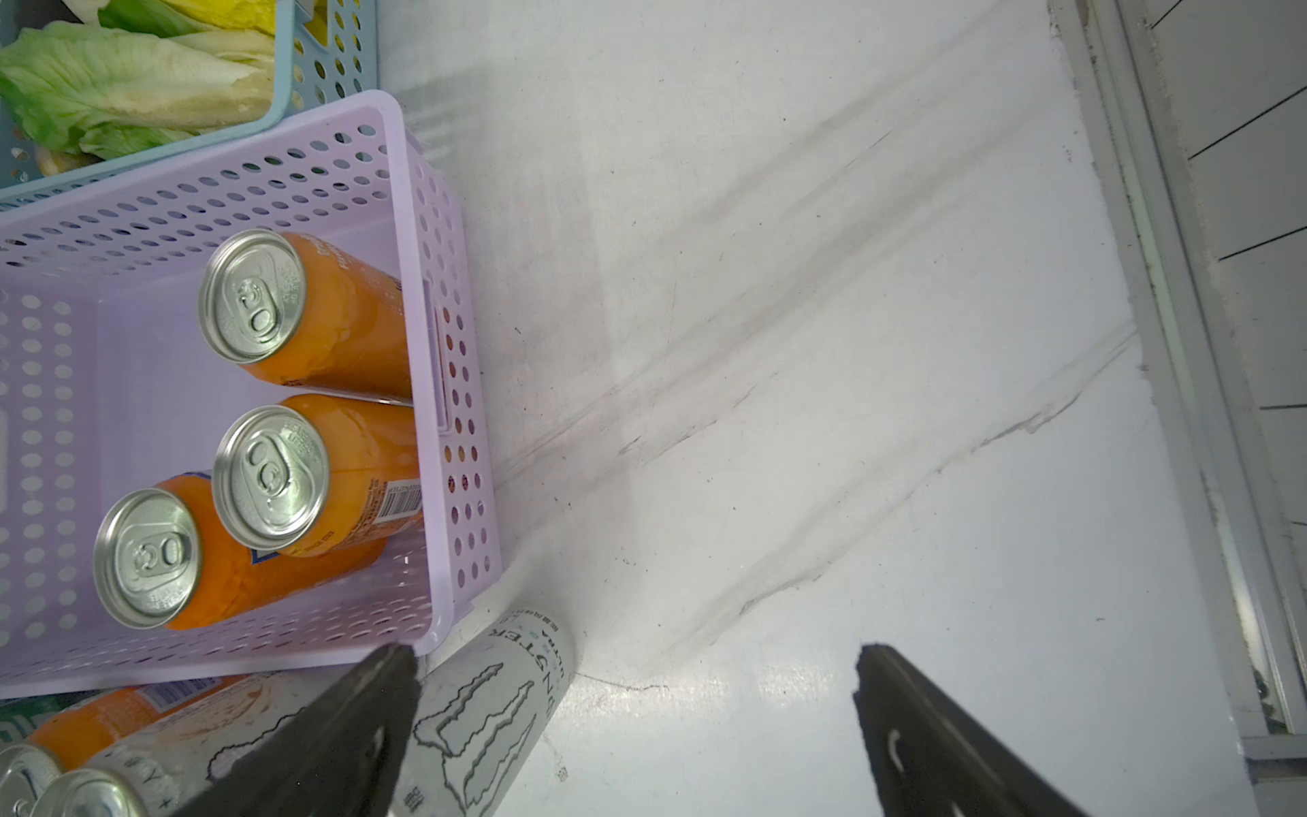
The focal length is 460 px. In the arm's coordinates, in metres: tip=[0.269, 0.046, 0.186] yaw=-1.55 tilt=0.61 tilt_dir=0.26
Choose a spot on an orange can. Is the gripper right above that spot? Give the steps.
Orange can: at (301, 313)
Where the gripper would land: (690, 542)
Error right in the image ≈ -0.152 m
Error up in the image ≈ 0.098 m
Image right, in the arm's axes = (cos(yaw), sin(yaw)) = (cos(-1.55), sin(-1.55)) = (0.021, -1.000)
Image up, in the arm's axes = (-sin(yaw), cos(yaw)) = (1.000, 0.021)
Move = error right * image right + error up * image up = -0.152 * (0.021, -1.000) + 0.098 * (1.000, 0.021) = (0.095, 0.154) m
Target = tip + move = (0.269, 0.046) + (0.095, 0.154) = (0.364, 0.200) m
Length of the move = sqrt(0.095^2 + 0.154^2) = 0.181 m
Lined up (within 0.02 m)? 0.181 >= 0.02, so no
